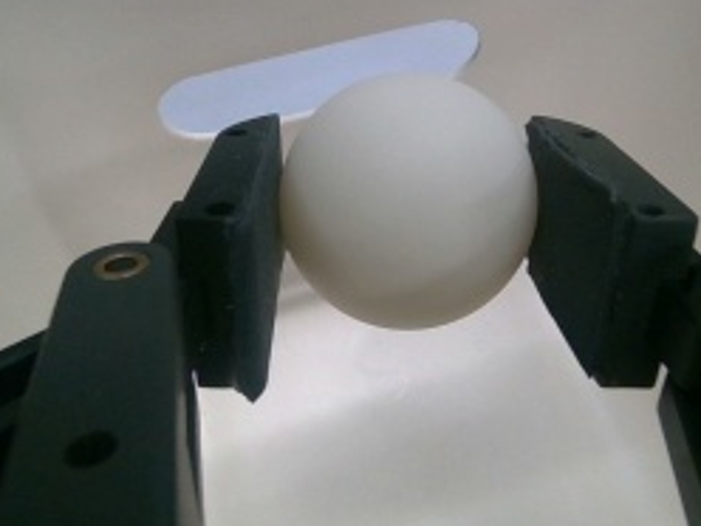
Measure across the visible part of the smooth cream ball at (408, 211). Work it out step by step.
Physical span ≈ 4.6 cm
Edges: (408, 74), (408, 326)
Span in the image = 326 - 74 = 252 px
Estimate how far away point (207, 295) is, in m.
0.08
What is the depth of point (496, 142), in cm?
10.6
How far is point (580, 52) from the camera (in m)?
0.16
